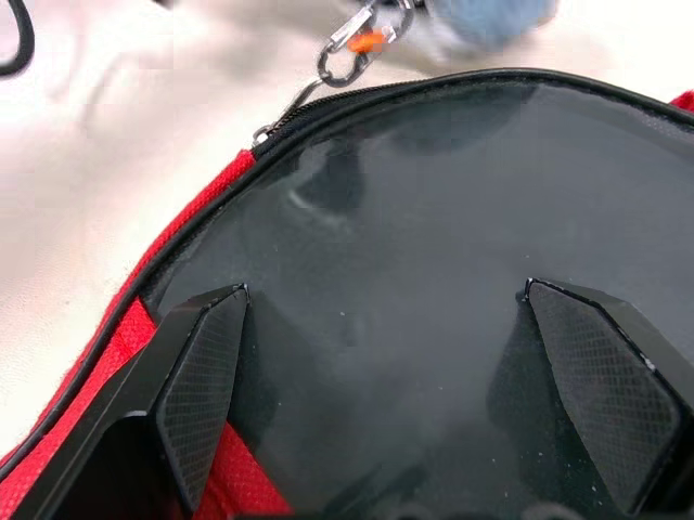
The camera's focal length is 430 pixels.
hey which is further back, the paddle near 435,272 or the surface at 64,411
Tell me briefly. The paddle near 435,272, I'd say.
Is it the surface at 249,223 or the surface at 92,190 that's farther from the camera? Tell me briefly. The surface at 92,190.
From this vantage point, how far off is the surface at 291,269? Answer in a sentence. Its depth is about 10.8 cm.
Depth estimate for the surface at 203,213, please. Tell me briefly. Maybe 10.8 cm.
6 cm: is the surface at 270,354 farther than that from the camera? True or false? True.
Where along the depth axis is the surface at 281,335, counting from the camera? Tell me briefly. Approximately 10.1 cm.
